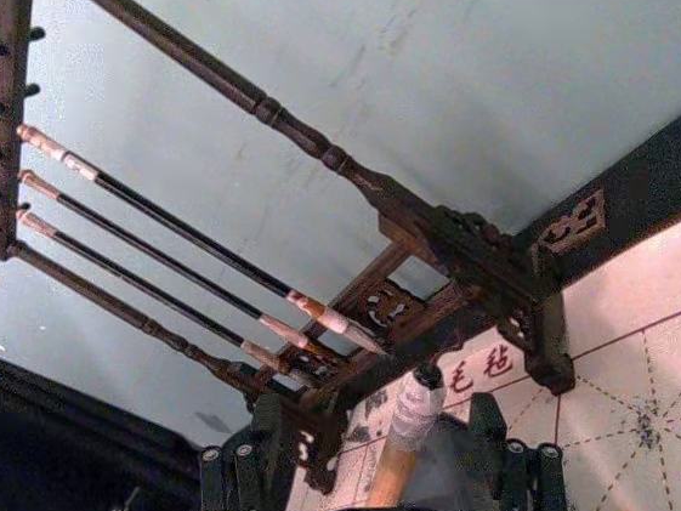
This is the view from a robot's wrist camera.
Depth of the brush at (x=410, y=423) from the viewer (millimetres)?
It's about 151 mm away.
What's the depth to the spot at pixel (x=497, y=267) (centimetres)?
Close to 26.2 cm.
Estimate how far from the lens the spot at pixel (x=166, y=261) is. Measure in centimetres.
Its depth is about 32.3 cm.
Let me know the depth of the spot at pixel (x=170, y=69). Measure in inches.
The spot at pixel (x=170, y=69) sits about 14.5 in away.
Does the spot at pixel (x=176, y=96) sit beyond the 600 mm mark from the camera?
no
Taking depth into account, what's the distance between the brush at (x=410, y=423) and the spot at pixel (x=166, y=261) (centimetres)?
approx 22.6 cm
